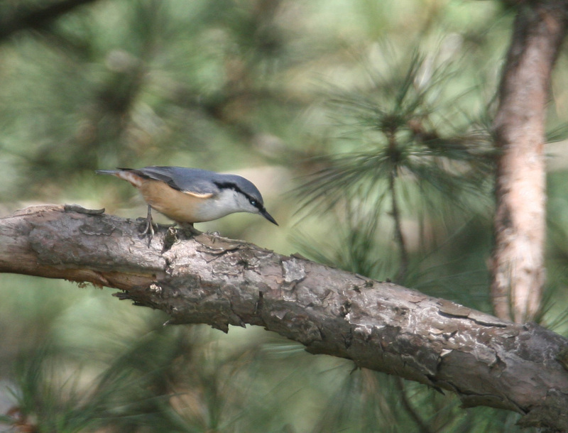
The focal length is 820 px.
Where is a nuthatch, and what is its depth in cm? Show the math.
Position in the image: (192, 194)
Edge pixels: (96, 172), (263, 204)
Apparent size = √((263 - 96)² + (204 - 172)²) = 170 px
Real size ≈ 11.8 cm
Depth = focal length · real size / apparent size = 820 · 11.8 / 170 = 56.9 cm
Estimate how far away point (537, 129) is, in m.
0.527
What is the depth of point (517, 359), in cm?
43.6
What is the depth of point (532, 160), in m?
0.520
